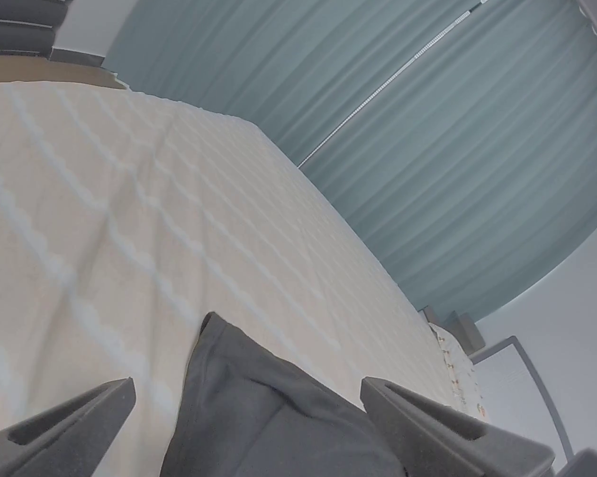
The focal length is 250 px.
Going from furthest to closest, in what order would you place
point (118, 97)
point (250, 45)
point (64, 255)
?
point (250, 45) → point (118, 97) → point (64, 255)

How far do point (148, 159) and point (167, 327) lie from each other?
0.819 feet

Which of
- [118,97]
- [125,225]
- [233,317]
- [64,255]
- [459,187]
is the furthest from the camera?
[459,187]

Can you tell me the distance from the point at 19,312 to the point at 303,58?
5.059 feet

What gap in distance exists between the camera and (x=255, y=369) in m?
0.20

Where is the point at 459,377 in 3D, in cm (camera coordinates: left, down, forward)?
(-82.1, 63.9, 100.8)

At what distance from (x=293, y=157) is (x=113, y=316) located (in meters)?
1.38

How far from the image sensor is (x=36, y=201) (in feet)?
0.45

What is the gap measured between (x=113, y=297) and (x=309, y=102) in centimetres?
141.1

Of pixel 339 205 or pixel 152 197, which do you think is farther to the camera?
pixel 339 205

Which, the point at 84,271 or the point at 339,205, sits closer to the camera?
the point at 84,271

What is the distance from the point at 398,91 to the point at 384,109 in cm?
12.5

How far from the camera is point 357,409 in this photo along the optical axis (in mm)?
298

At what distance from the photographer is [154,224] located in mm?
237

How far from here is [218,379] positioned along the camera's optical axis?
16.9 cm

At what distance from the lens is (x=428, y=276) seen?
157.4 cm

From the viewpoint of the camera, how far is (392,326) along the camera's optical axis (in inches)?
28.09

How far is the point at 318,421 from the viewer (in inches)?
9.30

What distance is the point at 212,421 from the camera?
0.14 m

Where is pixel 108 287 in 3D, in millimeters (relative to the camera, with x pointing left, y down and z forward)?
(148, 37, 153)

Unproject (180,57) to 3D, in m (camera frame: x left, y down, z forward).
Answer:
(0.680, -1.178, 1.250)

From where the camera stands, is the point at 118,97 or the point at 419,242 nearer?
the point at 118,97

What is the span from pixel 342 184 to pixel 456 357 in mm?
1134
